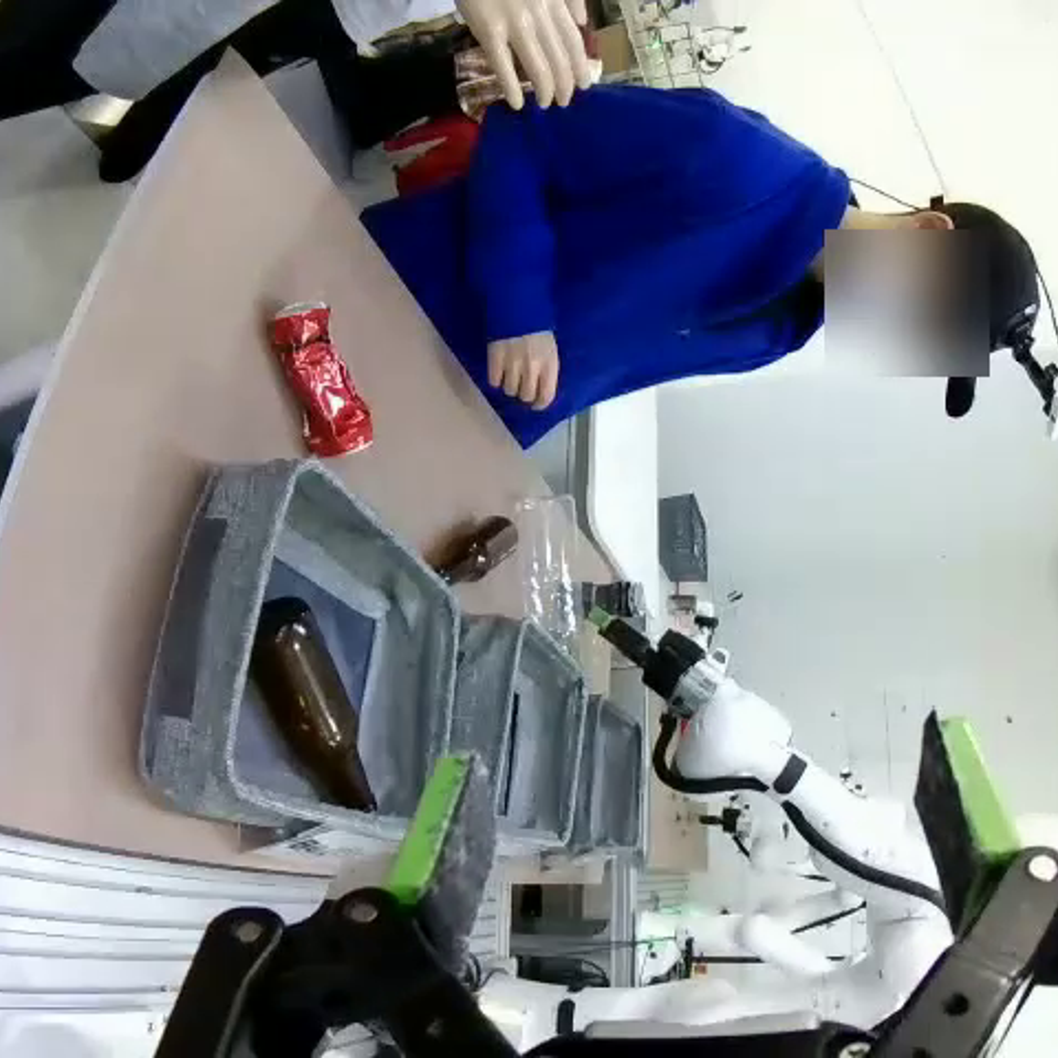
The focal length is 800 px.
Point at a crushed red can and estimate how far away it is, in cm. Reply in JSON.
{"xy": [300, 331], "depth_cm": 58.2}
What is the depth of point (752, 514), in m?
3.200
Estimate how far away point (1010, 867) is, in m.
0.085
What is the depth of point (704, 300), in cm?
94.9
